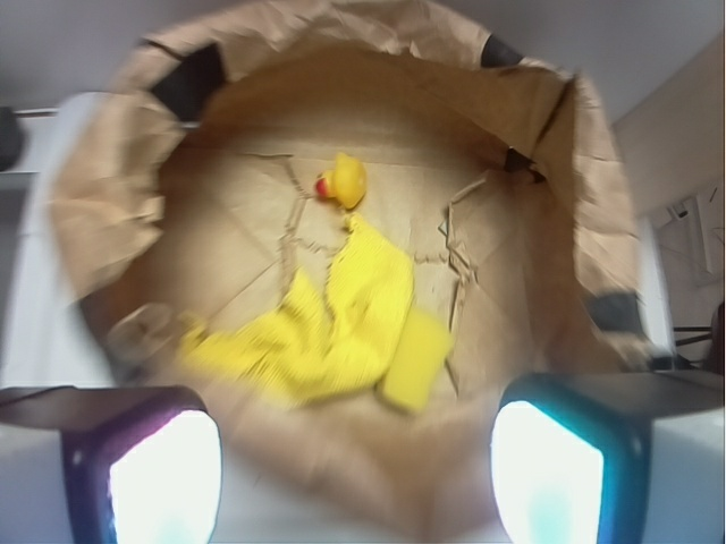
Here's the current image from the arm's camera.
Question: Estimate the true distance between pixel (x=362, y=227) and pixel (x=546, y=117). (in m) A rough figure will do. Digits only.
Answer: 0.12

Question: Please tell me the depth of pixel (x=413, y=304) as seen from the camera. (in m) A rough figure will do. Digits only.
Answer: 0.23

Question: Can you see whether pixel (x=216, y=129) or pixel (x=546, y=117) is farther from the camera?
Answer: pixel (x=216, y=129)

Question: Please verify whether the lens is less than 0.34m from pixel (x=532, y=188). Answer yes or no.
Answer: yes

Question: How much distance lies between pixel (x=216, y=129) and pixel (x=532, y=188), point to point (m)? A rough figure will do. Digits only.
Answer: 0.22

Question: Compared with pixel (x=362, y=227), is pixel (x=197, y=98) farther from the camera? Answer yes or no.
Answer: no

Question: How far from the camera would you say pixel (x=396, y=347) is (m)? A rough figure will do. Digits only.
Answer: 0.22

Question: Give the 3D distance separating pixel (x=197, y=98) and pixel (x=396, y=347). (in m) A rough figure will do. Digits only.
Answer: 0.17

